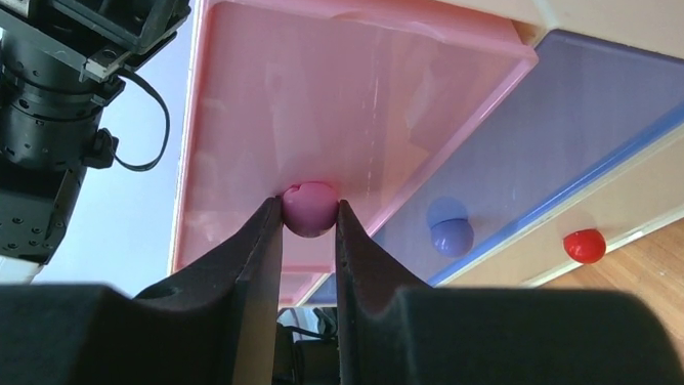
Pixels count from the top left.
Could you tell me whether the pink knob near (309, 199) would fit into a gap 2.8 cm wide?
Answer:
Yes.
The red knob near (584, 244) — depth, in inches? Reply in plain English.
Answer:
The red knob near (584, 244) sits 8.7 in from the camera.
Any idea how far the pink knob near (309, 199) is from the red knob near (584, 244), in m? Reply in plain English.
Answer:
distance from the pink knob near (309, 199) to the red knob near (584, 244) is roughly 0.166 m
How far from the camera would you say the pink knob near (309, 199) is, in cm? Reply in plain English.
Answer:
The pink knob near (309, 199) has a depth from the camera of 13.1 cm.
